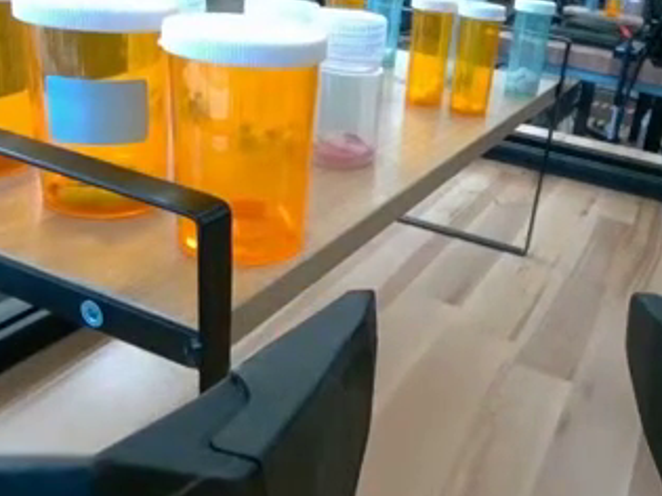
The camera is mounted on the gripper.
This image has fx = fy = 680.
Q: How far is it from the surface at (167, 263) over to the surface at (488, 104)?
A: 25.1 centimeters
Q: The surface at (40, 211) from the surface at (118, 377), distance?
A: 18.1 centimeters
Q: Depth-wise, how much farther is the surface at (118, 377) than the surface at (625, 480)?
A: 6.7 centimeters
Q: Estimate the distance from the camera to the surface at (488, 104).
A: 40.0 centimeters
